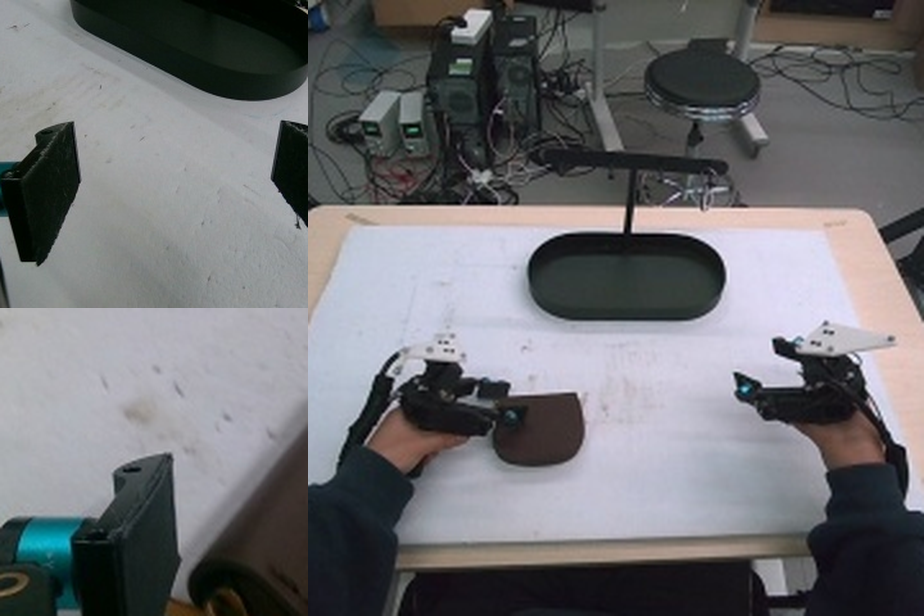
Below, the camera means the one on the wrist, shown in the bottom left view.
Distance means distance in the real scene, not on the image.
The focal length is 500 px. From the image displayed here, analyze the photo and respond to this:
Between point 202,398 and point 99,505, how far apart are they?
4.8cm

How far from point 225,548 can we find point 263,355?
0.102m

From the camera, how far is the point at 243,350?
16.3 centimetres

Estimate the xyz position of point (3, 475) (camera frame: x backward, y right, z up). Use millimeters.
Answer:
(-119, -32, -3)

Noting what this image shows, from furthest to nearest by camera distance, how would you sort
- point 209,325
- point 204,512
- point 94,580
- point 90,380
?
point 209,325, point 90,380, point 204,512, point 94,580

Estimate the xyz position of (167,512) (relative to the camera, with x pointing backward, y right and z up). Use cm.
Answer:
(-9.0, 0.3, -0.9)

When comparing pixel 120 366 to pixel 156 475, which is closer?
pixel 156 475

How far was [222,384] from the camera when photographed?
0.495ft

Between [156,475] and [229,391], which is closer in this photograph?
[156,475]

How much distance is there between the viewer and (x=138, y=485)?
0.084 m

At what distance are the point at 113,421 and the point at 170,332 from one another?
0.143ft

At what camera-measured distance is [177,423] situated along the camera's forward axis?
0.137 metres

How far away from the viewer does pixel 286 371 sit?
0.161 metres

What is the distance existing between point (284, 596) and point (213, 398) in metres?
0.084

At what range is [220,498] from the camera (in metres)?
0.124

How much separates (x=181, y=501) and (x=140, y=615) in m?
0.052

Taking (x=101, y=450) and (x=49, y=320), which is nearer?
(x=101, y=450)

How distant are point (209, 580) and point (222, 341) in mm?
104

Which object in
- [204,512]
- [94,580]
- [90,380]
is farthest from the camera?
[90,380]

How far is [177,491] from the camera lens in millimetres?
124

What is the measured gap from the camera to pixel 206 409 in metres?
0.143

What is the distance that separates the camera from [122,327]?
15.7 cm

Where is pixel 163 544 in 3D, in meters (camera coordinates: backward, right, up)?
(-0.086, 0.002, -0.014)
